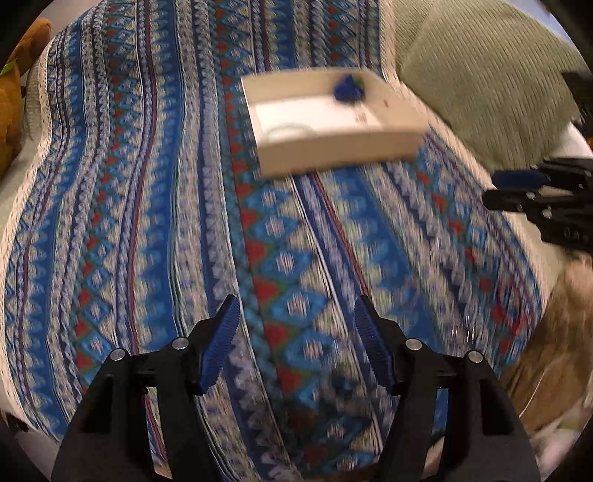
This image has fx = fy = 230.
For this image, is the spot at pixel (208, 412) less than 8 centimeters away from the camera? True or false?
False

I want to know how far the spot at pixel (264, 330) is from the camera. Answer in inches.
Roughly 6.5 inches

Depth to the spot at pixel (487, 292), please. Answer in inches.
Roughly 6.6 inches

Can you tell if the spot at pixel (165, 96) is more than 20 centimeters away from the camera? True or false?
True

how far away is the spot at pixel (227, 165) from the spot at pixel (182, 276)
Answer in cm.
Roughly 13.5 centimeters

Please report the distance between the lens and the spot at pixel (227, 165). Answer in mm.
Roughly 246 millimeters

